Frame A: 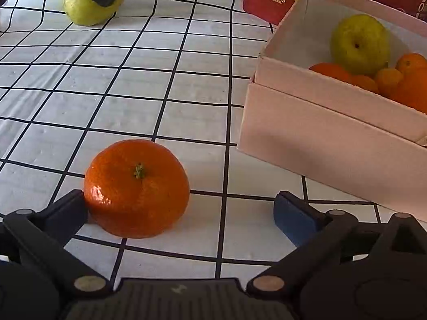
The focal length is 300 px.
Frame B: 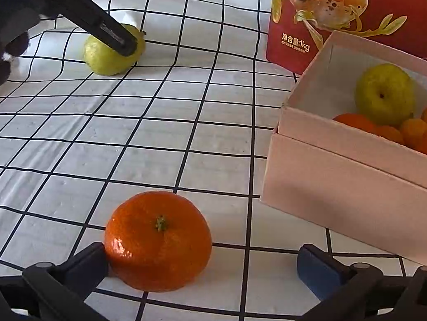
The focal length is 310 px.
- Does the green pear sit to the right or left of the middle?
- right
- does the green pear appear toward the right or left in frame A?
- right
